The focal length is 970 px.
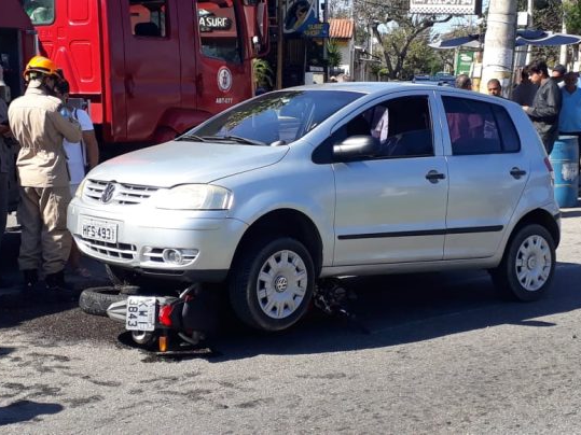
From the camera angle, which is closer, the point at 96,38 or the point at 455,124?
the point at 455,124

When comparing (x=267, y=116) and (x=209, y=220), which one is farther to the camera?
(x=267, y=116)

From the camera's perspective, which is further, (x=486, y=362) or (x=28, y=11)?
(x=28, y=11)

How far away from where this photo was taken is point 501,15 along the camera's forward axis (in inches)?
568

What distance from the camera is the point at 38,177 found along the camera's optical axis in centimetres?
775

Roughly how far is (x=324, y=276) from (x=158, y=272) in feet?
4.28

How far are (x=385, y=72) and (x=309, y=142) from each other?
54.2m

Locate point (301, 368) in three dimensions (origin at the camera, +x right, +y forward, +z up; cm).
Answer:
(7, 616, -96)

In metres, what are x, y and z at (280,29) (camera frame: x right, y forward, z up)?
(-0.17, 16.75, 3.25)

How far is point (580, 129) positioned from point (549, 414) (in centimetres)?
1036

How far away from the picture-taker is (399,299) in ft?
27.1

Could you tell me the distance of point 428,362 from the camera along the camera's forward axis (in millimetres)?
6387

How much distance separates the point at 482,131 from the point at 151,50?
3.91m

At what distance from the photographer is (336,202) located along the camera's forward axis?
6.77 m

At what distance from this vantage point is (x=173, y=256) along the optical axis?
6.14m

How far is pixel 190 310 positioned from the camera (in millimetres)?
6160

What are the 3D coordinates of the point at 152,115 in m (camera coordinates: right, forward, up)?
(-1.46, 10.24, 1.08)

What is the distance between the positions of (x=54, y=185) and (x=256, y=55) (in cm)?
430

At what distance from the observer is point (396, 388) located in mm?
5817

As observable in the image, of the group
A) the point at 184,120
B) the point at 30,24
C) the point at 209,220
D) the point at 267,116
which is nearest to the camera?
the point at 209,220

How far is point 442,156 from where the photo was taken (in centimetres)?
747

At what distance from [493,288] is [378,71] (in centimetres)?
5447

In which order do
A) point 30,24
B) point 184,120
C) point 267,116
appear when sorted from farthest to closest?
point 184,120
point 30,24
point 267,116
